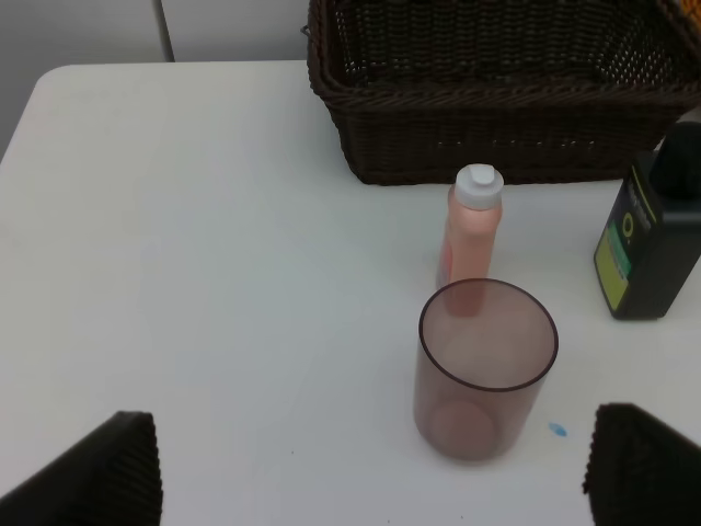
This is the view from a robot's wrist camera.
### If I'm looking through this camera, how far away is the pink bottle at (x=471, y=235) in mm? No need to be exact. Spell it out.
Four hundred seven millimetres

### If I'm looking through this camera, how far away is the dark green bottle at (x=648, y=247) in mm? No need to be exact. Spell it out.
Four hundred four millimetres

### If I'm looking through this camera, how far away is the cup at (x=484, y=367) in mm? No need to be exact. Spell it out.
Four hundred six millimetres

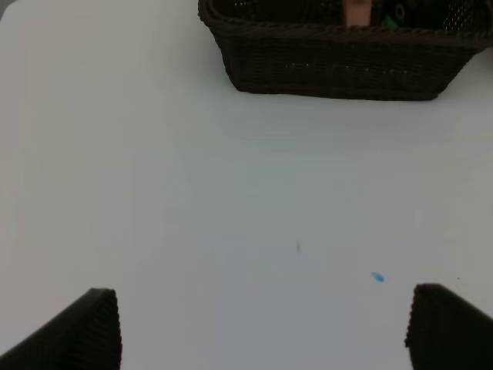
### If I'm looking through this camera, how far away is the dark basket at (x=338, y=65) in mm? No need to be exact. Spell it out.
Four hundred eighty-three millimetres

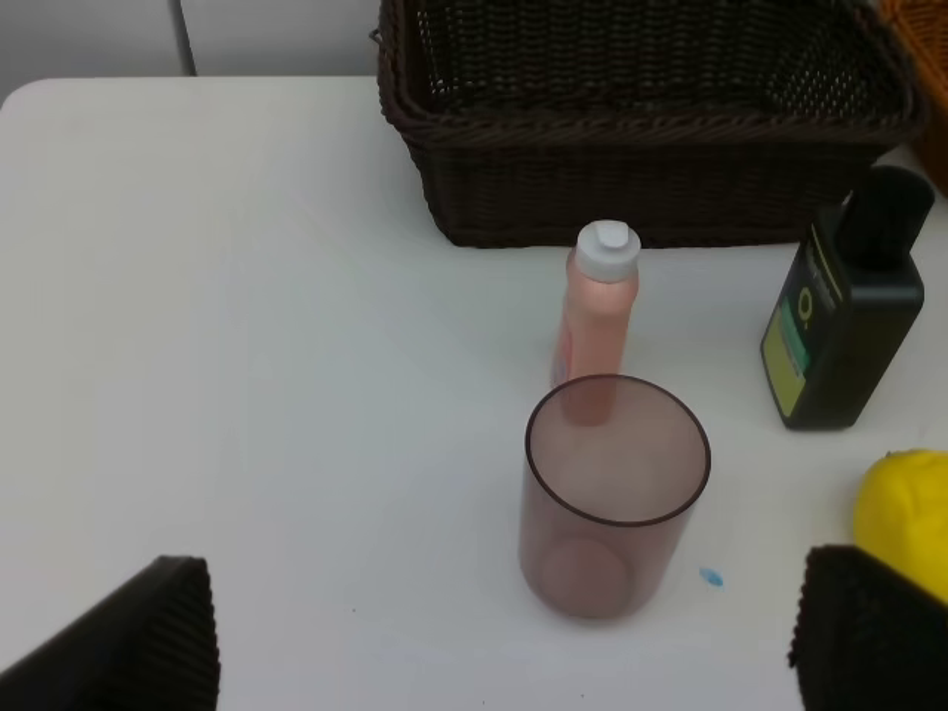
### If I'm looking through this camera, how far away is the dark basket at (x=639, y=191) in mm? No need to be exact. Spell it out.
Five hundred twenty-four millimetres

